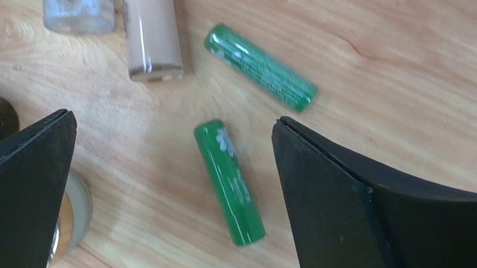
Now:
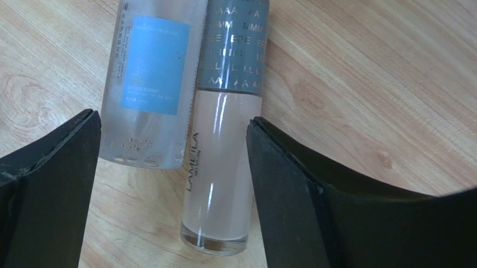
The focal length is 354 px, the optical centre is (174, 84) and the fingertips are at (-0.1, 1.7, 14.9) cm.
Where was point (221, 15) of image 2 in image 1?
out of view
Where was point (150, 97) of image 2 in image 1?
out of view
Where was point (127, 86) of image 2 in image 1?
out of view
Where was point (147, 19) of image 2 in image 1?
out of view
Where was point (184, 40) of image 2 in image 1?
out of view
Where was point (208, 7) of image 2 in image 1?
out of view
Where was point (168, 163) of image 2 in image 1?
[97, 12]
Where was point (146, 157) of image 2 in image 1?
[77, 10]
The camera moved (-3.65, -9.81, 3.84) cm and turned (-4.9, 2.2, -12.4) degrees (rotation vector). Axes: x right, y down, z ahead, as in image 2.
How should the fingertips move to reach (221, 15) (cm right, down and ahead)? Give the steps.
Match in image 1: out of view, so can't triangulate
Estimated depth ≈ 15.8 cm
Right of the camera = (x - centre x) · depth / focal length = (221 - 174) · 15.8 / 354 = 2.1 cm
Down from the camera = (y - centre y) · depth / focal length = (15 - 84) · 15.8 / 354 = -3.1 cm
Offset = (right, down, depth) - fingertips = (2.1, -3.1, 15.8) - (-0.1, 1.7, 14.9) = (2.2, -4.8, 0.9) cm
Between the fingers? no
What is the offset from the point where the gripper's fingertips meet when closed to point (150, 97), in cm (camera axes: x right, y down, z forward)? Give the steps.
Match in image 1: out of view, so can't triangulate
Estimated depth ≈ 14.5 cm
Right of the camera = (x - centre x) · depth / focal length = (150 - 174) · 14.5 / 354 = -1.0 cm
Down from the camera = (y - centre y) · depth / focal length = (97 - 84) · 14.5 / 354 = 0.5 cm
Offset = (right, down, depth) - fingertips = (-1.0, 0.5, 14.5) - (-0.1, 1.7, 14.9) = (-0.9, -1.2, -0.4) cm
Between the fingers? maybe
